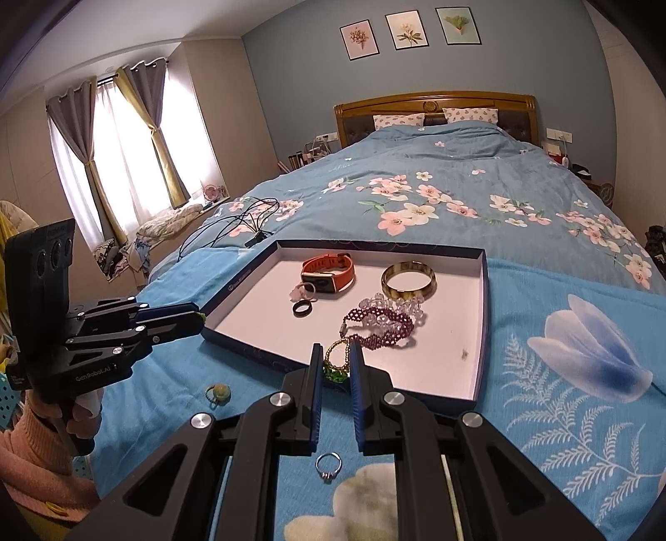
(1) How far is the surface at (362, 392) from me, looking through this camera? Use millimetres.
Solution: 83 millimetres
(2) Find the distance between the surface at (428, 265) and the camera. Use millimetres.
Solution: 290 millimetres
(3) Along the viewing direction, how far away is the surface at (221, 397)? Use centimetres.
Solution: 20.5 centimetres
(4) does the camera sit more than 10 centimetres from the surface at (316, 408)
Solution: no
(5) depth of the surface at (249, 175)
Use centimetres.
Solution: 248.6 centimetres
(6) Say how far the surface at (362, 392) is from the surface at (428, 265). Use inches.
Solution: 9.4 inches
